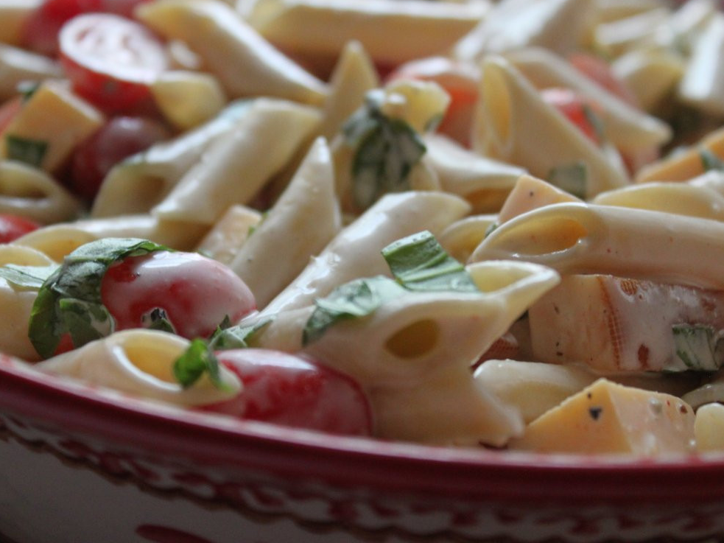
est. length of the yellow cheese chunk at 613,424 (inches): 0.9
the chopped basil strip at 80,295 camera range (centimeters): 19.4
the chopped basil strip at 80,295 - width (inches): 0.4
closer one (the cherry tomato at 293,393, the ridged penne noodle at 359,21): cherry tomato
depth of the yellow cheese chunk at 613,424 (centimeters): 18.2
